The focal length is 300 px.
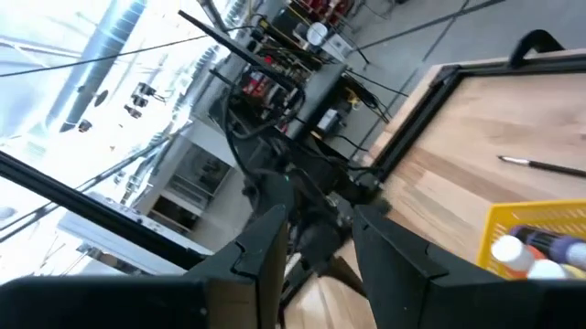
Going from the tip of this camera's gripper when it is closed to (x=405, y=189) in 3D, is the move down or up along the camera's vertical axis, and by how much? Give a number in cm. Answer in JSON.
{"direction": "down", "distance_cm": 3.2}

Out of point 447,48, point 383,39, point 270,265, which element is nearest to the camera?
point 270,265

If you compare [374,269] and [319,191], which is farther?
[319,191]

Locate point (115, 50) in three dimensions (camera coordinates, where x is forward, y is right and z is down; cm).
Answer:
(316.4, -190.6, -123.8)

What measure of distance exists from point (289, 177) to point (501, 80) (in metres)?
0.473

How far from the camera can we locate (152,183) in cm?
440.4

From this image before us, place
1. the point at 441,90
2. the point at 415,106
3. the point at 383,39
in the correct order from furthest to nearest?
the point at 383,39, the point at 415,106, the point at 441,90

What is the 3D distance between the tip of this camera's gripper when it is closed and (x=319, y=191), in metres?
0.330

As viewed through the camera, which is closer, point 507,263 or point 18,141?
point 507,263

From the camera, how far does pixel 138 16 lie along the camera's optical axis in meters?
3.150

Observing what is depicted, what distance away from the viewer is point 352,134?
3398 millimetres

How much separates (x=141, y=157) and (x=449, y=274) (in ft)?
15.686

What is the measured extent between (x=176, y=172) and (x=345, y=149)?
8.841ft

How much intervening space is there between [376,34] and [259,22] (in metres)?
4.017

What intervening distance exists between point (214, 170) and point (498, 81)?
4.410 metres

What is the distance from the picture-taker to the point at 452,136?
0.591m

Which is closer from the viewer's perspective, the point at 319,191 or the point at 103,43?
the point at 319,191

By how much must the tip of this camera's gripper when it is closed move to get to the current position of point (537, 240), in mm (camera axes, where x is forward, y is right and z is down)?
(202, 248, 61)

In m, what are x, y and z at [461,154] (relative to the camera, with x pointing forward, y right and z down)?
(0.543, 0.311, -0.020)

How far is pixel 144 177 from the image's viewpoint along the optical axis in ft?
14.276

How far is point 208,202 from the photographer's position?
15.348ft

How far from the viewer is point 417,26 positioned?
3497 millimetres

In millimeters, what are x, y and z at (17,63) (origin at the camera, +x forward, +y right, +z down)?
(2698, -2521, -937)

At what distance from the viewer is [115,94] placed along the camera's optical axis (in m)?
4.036

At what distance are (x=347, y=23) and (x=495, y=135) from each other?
18.971 feet

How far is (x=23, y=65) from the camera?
276.0cm

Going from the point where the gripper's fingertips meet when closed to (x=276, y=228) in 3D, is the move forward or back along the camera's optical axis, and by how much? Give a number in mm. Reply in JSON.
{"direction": "back", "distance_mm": 26}
